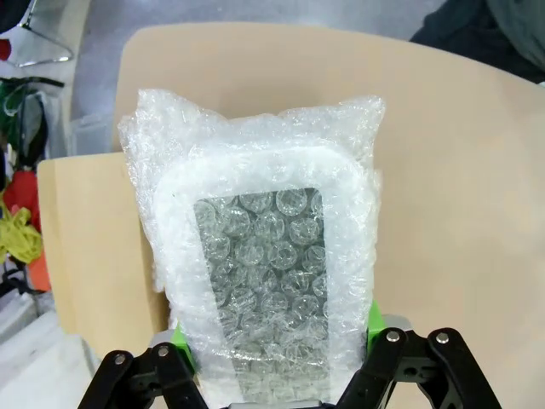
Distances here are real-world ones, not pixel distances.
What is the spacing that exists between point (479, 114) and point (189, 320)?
36.4 centimetres

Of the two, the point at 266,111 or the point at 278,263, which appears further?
the point at 266,111

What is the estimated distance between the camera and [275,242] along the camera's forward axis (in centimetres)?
9.6

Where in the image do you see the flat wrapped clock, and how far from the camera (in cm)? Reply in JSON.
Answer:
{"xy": [263, 273], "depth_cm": 9.9}

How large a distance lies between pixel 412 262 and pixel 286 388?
0.267m

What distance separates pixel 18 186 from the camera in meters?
1.070

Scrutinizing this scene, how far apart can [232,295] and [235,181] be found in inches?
1.53

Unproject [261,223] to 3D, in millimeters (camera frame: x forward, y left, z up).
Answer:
(95, 4, -4)

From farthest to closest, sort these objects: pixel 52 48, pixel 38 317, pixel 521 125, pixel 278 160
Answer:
pixel 38 317
pixel 52 48
pixel 521 125
pixel 278 160

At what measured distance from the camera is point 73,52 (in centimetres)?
115.9

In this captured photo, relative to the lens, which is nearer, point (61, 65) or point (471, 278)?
point (471, 278)

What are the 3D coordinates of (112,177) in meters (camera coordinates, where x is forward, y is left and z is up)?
(0.249, 0.145, 0.028)

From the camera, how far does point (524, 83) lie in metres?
0.283

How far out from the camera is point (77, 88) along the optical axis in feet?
3.909

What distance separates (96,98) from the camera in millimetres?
1192

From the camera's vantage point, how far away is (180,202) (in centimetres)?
9.4

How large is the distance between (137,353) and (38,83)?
1.482m

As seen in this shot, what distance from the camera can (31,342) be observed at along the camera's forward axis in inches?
41.49
